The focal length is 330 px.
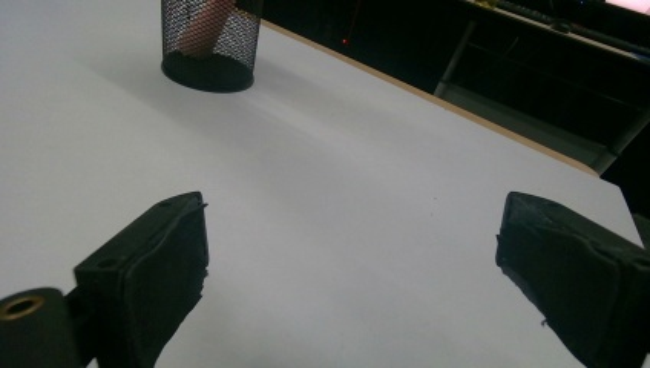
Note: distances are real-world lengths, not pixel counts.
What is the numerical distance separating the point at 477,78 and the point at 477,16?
66.5 cm

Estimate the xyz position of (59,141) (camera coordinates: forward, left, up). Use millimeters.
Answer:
(193, 155, 25)

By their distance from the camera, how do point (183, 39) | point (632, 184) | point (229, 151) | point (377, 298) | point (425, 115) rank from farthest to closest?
point (632, 184), point (425, 115), point (183, 39), point (229, 151), point (377, 298)

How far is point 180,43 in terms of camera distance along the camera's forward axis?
27.1 cm

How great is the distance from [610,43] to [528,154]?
3.769 feet

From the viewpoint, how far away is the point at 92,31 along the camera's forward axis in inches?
12.88

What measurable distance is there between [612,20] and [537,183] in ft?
4.546

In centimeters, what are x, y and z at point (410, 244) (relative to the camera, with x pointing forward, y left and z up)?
(20.0, -5.1, -3.6)

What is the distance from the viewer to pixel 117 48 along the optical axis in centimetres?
31.3

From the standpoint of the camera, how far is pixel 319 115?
0.307m

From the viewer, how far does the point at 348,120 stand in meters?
0.315

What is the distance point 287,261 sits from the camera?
0.549 ft

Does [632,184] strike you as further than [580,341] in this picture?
Yes

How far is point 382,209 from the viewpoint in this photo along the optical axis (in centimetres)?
22.1

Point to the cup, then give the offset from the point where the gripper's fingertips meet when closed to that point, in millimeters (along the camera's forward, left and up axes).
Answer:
[209,42], offset (156, 102, 121)

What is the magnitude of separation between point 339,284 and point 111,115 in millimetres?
190

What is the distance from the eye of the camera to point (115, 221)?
0.160 m
